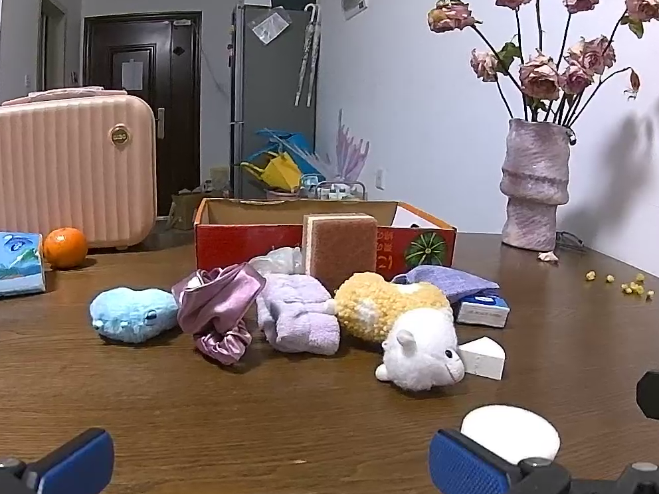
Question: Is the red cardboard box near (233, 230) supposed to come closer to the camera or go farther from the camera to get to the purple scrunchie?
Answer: Closer.

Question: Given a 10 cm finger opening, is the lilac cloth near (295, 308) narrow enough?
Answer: Yes.

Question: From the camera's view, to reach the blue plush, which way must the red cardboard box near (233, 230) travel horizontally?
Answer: Left.

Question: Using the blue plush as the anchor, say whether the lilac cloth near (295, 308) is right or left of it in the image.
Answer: Right.

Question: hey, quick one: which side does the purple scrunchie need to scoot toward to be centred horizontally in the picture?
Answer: Right.

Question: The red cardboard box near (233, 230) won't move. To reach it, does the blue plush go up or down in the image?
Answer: Up.

